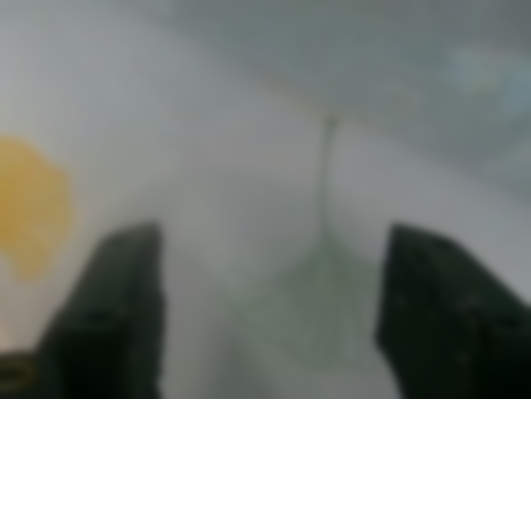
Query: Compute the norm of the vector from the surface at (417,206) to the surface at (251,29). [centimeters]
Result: 6.9 cm
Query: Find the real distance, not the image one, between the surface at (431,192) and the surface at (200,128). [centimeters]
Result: 6.6 cm
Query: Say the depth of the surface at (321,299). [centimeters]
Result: 15.6 cm
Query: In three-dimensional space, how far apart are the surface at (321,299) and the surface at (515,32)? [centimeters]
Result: 9.4 cm
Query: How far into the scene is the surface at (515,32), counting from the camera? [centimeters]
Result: 18.1 cm
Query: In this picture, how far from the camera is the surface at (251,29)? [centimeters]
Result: 18.2 cm
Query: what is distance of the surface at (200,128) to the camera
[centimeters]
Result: 16.9 cm
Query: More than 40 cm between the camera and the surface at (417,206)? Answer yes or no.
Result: no
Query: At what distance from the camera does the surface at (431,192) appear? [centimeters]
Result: 17.4 cm
